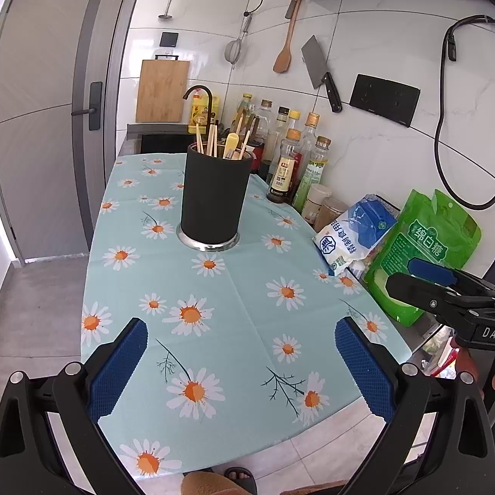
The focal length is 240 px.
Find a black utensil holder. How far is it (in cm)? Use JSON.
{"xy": [214, 198], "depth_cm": 35.4}
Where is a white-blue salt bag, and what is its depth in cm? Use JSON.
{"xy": [354, 233], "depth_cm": 43.2}
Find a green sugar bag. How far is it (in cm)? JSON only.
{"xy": [428, 251], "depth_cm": 30.7}
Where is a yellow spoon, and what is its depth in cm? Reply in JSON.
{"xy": [232, 144], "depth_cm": 30.8}
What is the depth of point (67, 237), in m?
1.307
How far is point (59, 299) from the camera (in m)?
1.145
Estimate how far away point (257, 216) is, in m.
0.539
